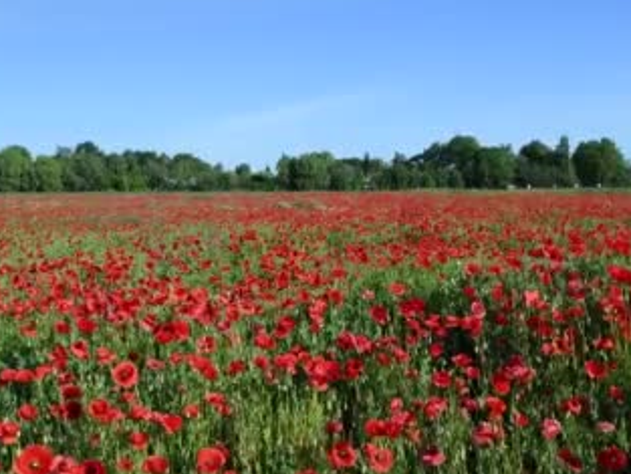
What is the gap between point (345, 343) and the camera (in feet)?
14.6

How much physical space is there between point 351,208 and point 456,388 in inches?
774

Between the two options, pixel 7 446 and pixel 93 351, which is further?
pixel 93 351

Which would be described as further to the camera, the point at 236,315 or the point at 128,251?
the point at 128,251

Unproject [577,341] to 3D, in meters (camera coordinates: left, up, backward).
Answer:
(-1.65, -0.66, -4.76)

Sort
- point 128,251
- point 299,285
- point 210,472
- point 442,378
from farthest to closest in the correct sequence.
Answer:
1. point 128,251
2. point 299,285
3. point 442,378
4. point 210,472

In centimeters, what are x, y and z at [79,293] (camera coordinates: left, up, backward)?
(195, -47, -632)

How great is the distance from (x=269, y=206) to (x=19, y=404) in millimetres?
21931

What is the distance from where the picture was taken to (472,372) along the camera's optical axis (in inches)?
149

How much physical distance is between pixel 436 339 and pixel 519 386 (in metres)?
1.36

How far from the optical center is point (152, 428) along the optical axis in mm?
3753

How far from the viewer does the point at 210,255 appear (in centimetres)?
1133

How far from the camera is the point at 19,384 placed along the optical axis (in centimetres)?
466

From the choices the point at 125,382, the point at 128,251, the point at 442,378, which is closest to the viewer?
the point at 125,382

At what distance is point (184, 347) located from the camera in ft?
16.8

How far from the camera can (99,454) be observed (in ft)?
10.9

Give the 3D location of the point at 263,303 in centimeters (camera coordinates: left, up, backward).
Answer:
(40, -50, -575)

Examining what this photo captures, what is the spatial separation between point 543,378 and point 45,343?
342 cm

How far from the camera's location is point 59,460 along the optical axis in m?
2.45

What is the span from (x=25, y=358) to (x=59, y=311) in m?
0.65

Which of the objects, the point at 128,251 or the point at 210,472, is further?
the point at 128,251

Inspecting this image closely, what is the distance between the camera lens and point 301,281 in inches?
281

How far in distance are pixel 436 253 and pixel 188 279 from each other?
293 cm
